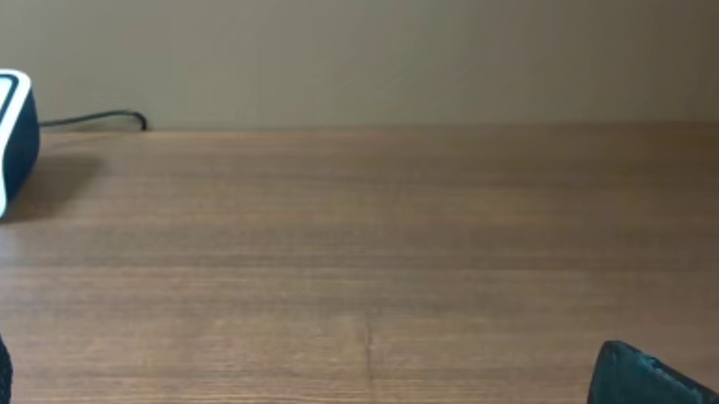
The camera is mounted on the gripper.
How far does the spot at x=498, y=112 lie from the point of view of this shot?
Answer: 0.65 m
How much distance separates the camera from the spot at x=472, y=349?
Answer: 0.37 m
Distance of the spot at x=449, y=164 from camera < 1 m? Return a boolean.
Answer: True
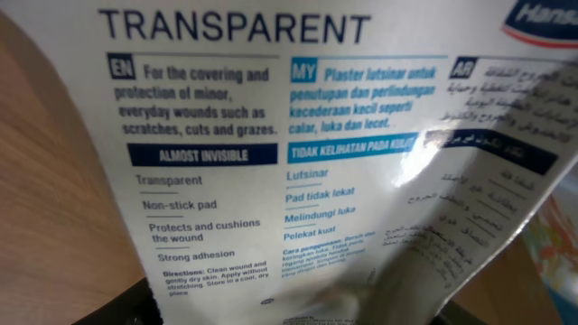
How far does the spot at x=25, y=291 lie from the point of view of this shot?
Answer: 0.24 m
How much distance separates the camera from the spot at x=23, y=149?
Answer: 0.24 m
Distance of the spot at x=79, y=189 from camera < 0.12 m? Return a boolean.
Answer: False
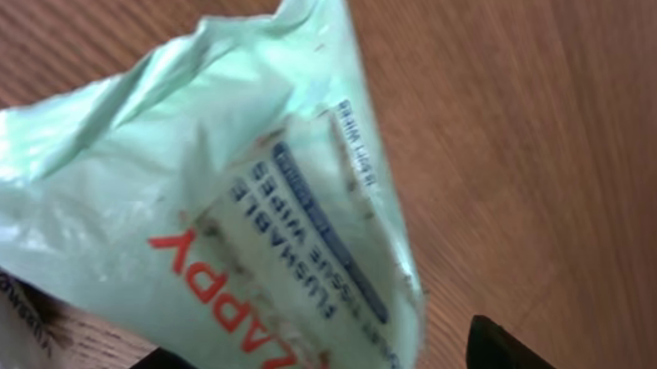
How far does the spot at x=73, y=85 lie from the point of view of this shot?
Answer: 0.08 m
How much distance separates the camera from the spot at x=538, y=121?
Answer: 0.17 m
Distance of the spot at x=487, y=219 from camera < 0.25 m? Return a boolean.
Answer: True
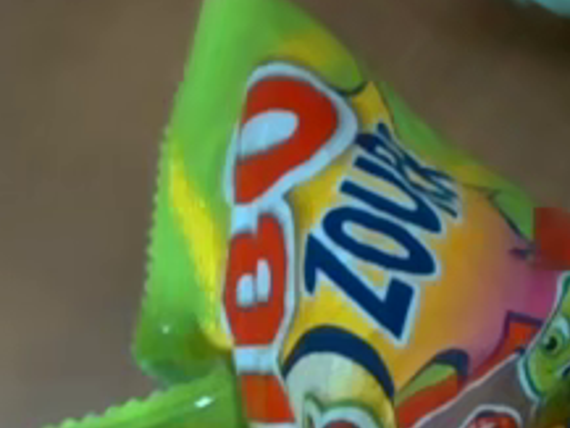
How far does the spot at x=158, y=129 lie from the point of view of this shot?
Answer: 0.29 m
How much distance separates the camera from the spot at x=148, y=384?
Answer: 0.28 m
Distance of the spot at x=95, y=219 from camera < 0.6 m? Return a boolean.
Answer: True
